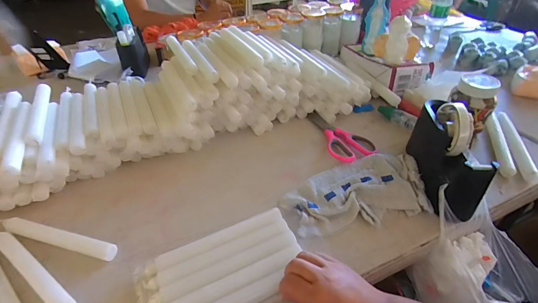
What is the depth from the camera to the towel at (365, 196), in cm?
47.9
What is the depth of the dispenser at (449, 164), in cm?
45.8
